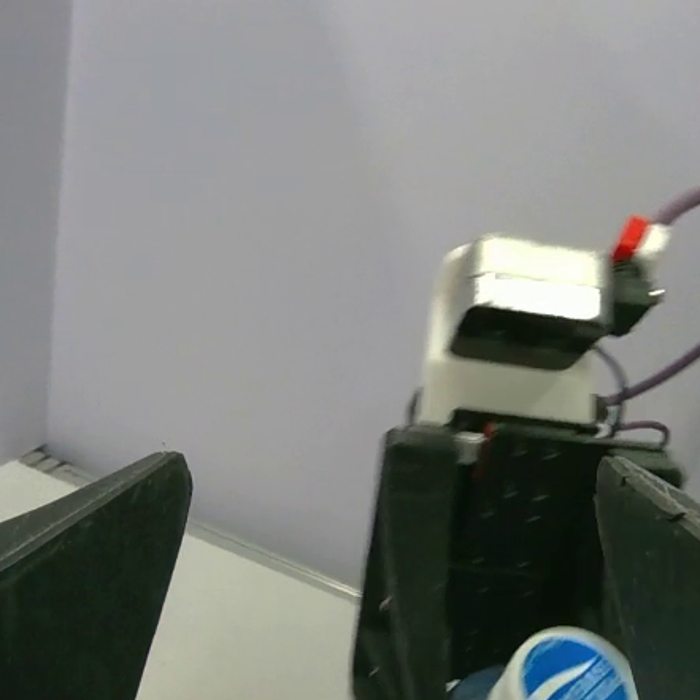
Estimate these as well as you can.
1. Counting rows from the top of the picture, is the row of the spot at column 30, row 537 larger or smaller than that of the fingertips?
larger
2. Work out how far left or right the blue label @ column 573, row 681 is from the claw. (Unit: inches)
right: 1.7 in
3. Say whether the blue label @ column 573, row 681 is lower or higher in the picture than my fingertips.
lower
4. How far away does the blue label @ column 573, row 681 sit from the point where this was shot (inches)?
approximately 6.4 in
